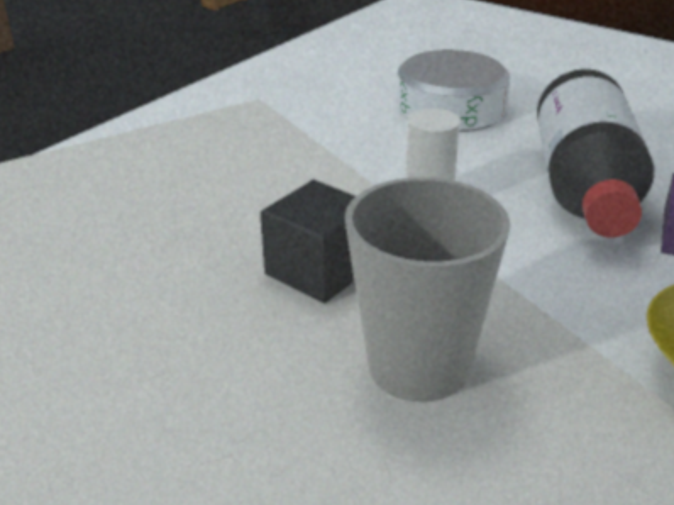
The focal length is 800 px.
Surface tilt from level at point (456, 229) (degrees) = 82
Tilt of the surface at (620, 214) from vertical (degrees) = 0
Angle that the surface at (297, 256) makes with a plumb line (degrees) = 0
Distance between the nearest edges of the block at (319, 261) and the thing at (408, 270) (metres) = 0.034
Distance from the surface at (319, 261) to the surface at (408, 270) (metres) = 0.102
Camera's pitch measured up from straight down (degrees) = 55
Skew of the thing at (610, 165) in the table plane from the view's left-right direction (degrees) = 83
